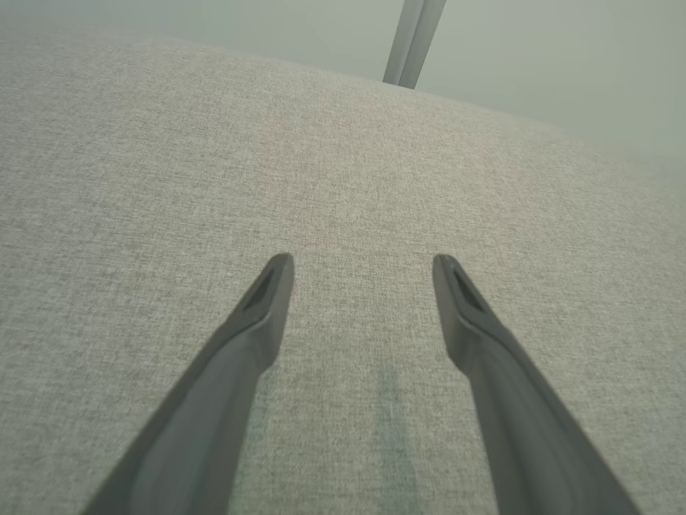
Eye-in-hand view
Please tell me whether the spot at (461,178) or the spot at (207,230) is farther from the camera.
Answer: the spot at (461,178)
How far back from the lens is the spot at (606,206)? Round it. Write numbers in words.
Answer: twenty-six centimetres
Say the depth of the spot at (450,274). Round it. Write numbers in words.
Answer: nine centimetres
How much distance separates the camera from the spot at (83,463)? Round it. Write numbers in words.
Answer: ten centimetres
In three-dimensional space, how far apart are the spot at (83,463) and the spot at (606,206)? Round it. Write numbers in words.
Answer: thirty-four centimetres
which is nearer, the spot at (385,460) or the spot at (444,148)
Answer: the spot at (385,460)
